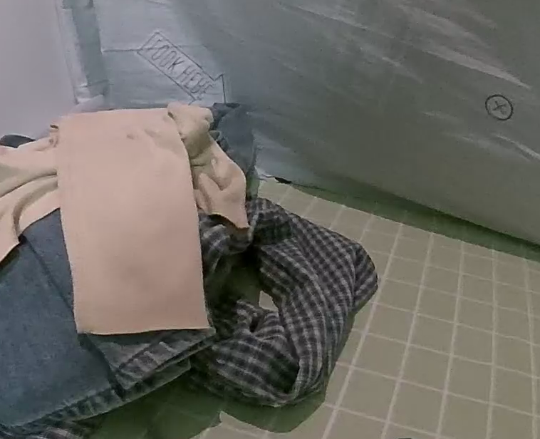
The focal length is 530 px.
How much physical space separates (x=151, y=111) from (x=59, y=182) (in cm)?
11.3

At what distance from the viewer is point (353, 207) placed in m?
0.636

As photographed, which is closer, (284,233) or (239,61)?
(284,233)

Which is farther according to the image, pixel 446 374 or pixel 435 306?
pixel 435 306

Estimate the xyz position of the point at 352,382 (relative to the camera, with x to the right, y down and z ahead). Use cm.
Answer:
(6.2, 11.9, 37.3)

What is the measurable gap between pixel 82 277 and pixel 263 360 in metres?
0.128

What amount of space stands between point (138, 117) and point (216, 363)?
220mm

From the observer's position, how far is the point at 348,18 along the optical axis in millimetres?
518

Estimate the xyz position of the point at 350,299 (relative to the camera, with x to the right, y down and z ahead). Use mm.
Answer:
(67, 64, 424)

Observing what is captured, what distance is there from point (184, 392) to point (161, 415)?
0.027 m

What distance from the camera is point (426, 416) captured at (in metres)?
0.344

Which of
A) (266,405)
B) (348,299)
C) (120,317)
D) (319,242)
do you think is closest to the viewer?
(120,317)

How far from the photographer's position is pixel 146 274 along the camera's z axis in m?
0.320

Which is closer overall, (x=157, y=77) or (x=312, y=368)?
(x=312, y=368)

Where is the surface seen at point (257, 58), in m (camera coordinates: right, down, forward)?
(-0.012, -0.192, 0.608)

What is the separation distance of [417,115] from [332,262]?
19.5 centimetres

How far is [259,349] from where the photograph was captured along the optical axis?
13.15 inches

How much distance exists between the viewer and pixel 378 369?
0.385 meters

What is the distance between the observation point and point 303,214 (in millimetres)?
613

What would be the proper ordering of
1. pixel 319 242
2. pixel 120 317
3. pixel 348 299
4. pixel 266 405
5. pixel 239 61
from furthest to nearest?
pixel 239 61
pixel 319 242
pixel 348 299
pixel 266 405
pixel 120 317

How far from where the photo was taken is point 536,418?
1.119 feet

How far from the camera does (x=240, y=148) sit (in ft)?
2.023

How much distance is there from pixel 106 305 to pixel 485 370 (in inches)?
11.63
